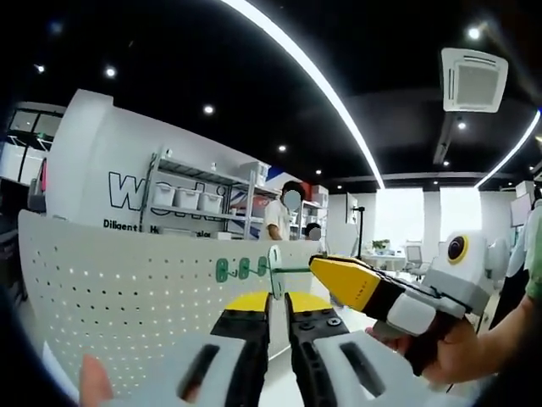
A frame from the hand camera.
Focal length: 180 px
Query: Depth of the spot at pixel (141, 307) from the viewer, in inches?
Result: 6.9 in, roughly.
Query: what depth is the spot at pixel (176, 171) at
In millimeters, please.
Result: 2267 mm or so.
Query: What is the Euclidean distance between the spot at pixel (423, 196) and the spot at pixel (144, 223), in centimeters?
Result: They're about 690.6 cm apart.
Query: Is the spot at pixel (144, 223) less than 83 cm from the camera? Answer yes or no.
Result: no
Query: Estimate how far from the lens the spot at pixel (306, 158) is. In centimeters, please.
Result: The camera is 427.0 cm from the spot at pixel (306, 158).
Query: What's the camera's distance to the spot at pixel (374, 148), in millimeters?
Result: 3294 mm, roughly.
